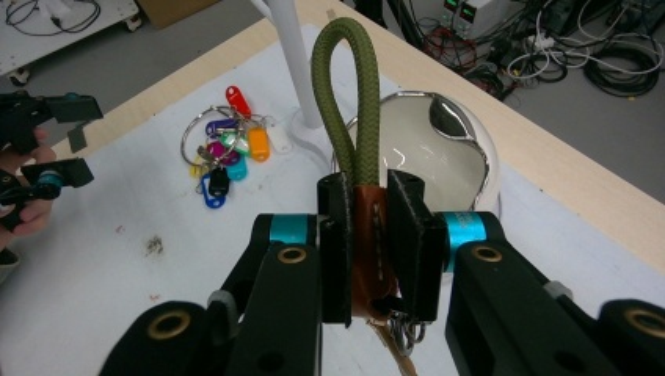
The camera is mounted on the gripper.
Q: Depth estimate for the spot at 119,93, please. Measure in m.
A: about 1.488 m
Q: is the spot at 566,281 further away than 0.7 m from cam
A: no
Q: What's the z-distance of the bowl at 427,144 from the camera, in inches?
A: about 12.2 in
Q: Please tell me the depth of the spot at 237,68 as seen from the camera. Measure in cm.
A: about 48.1 cm
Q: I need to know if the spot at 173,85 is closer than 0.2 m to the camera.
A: no
